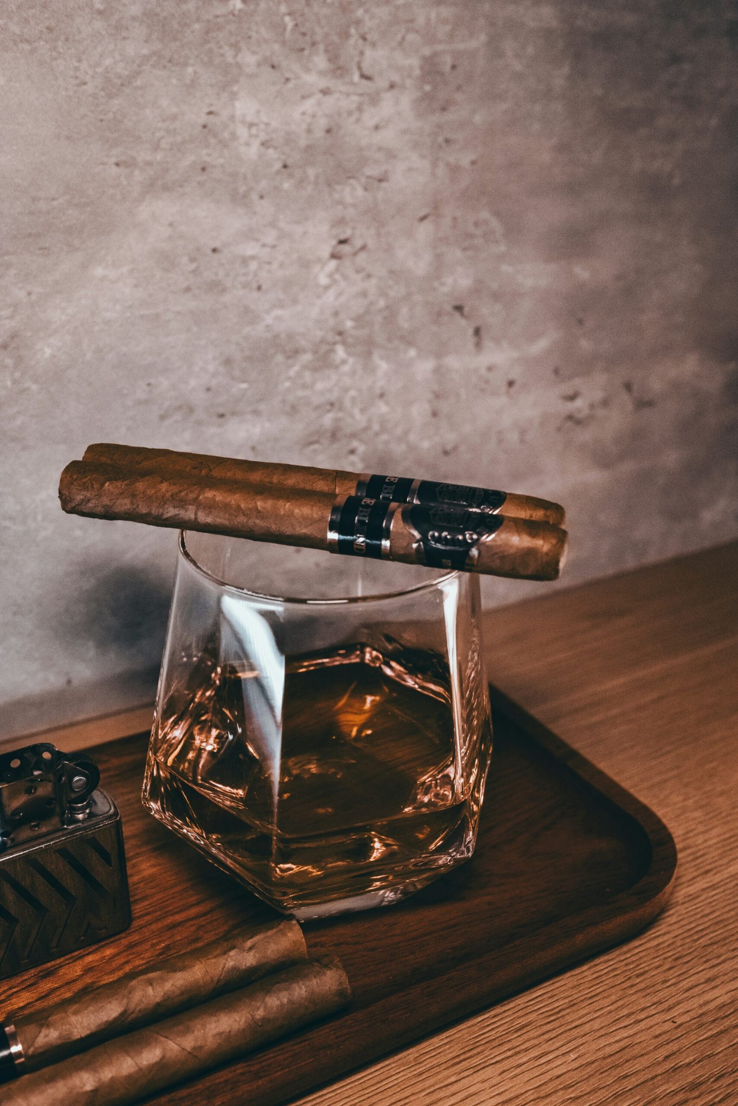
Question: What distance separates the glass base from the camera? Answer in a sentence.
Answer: From the viewpoint of this photo, the glass base is 14.3 in away.

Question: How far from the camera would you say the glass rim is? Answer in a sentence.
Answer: The glass rim is at a depth of 12.8 in.

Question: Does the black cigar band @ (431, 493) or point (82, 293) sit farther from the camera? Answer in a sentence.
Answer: As for the black cigar band @ (431, 493) and point (82, 293), the farther away is point (82, 293).

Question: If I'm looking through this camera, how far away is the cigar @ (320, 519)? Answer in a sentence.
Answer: The distance from the camera to the cigar @ (320, 519) comes out to 13.4 in.

